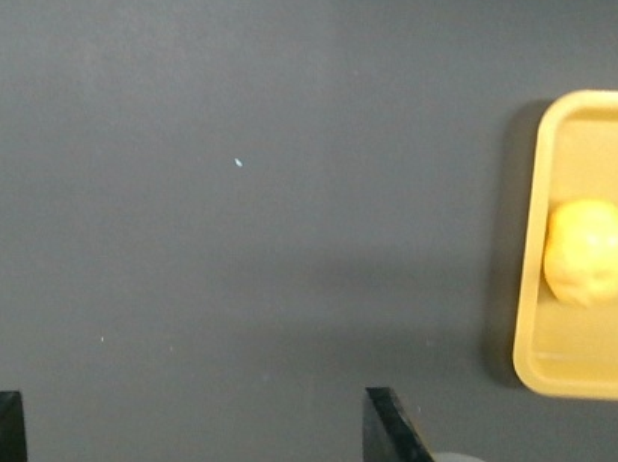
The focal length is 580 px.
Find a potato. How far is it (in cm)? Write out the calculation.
Position in the image: (590, 251)
Edge pixels: (584, 307), (595, 200)
Span in the image = √((595 − 584)² + (307 − 200)²) = 108 px
True span ≈ 8.8 cm
Distance = focal length × true span / span in the image = 580 × 8.8 / 108 = 47.3 cm
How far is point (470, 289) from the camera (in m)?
0.52
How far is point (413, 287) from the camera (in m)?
0.53
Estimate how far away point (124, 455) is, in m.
0.57
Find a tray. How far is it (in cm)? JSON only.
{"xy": [533, 359], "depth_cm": 51.6}
